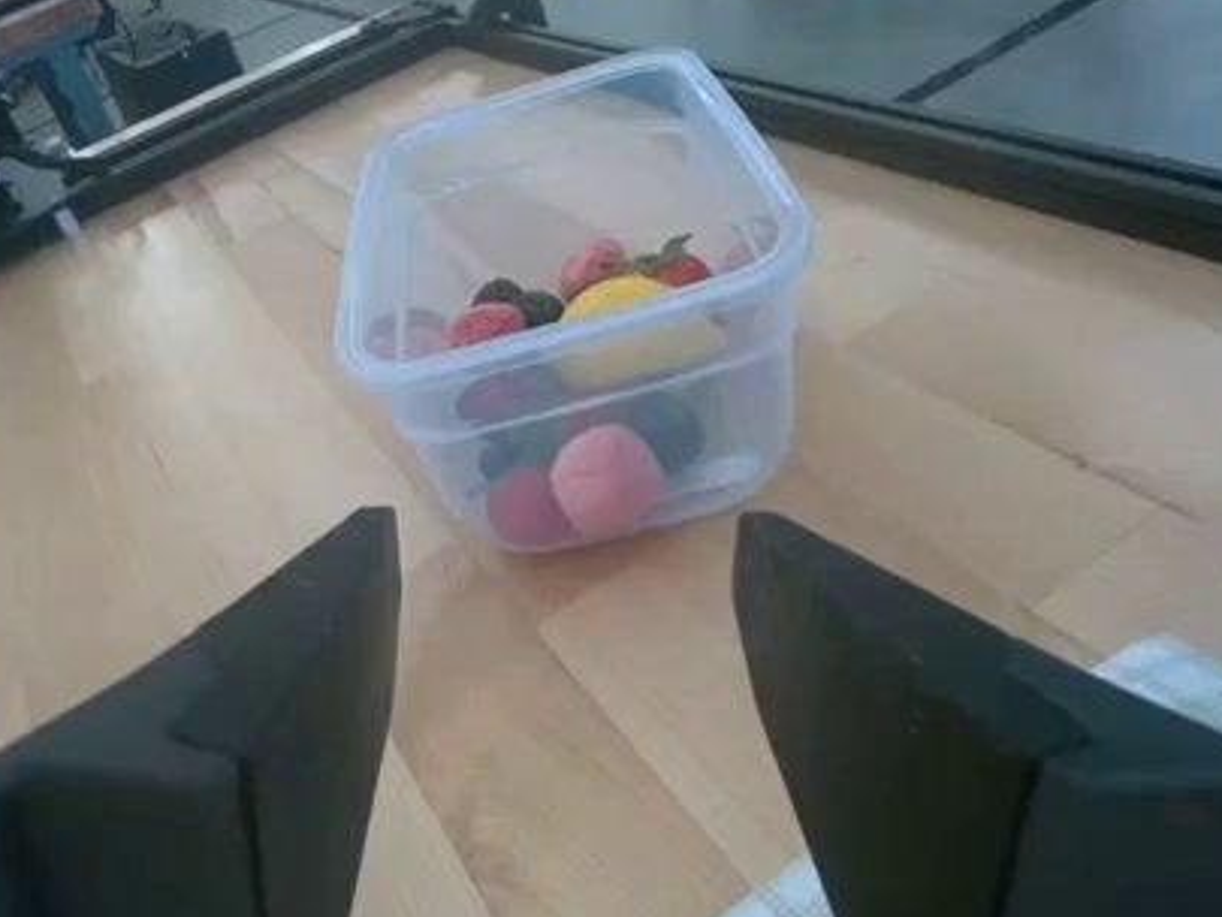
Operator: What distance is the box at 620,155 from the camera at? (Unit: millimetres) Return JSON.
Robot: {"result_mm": 374}
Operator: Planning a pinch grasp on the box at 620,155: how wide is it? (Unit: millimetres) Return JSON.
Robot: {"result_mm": 115}
